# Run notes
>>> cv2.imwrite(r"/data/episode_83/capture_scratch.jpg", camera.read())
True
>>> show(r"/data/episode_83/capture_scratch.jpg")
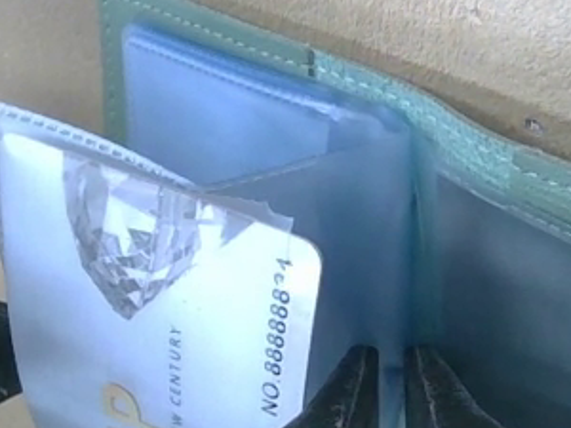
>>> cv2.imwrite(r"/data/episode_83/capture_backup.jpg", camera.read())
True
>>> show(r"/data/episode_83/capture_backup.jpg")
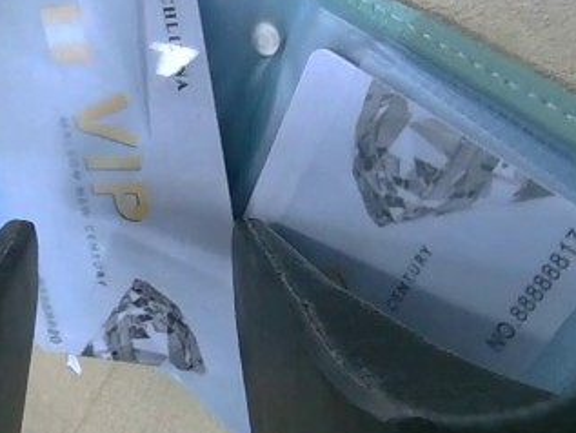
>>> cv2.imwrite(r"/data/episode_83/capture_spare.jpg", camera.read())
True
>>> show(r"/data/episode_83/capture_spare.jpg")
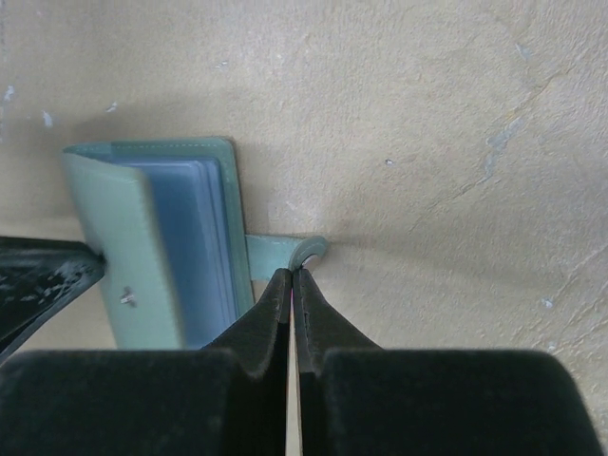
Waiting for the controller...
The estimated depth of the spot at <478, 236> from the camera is 15.2 cm.
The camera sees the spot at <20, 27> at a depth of 17.0 cm.
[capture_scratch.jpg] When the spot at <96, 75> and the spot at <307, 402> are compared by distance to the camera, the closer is the spot at <307, 402>.
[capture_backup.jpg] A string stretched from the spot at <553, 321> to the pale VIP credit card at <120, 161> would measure 7.9 cm.
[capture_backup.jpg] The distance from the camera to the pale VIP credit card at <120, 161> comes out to 15.0 cm.
